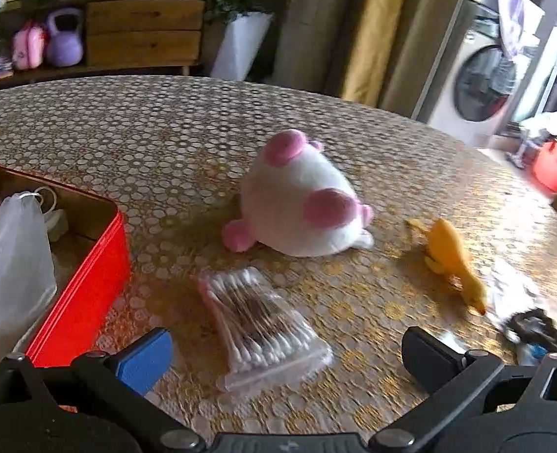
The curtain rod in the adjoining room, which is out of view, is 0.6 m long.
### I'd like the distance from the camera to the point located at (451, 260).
~33.5 cm

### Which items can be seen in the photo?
A plush toy, a red box, a clear plastic packet, a yellow-orange object, a washing machine and black gripper fingers

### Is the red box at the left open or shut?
Open

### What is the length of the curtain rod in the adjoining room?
The curtain rod in the adjoining room is 0.6 m long.

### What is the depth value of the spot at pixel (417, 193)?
~45.0 cm

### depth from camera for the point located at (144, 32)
~131.2 cm

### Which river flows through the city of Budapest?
The Danube

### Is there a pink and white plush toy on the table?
Yes

